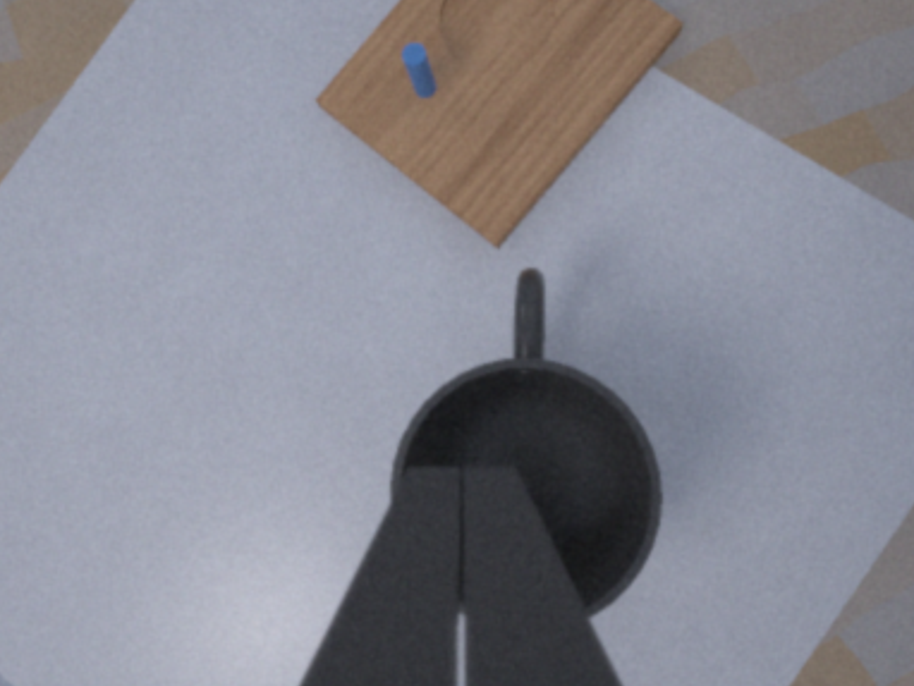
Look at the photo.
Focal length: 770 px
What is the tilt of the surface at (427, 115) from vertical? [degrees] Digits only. 90
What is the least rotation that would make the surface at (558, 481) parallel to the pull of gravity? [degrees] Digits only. 90
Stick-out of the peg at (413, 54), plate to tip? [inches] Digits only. 1.2
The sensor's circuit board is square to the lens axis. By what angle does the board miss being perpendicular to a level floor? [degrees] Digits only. 80
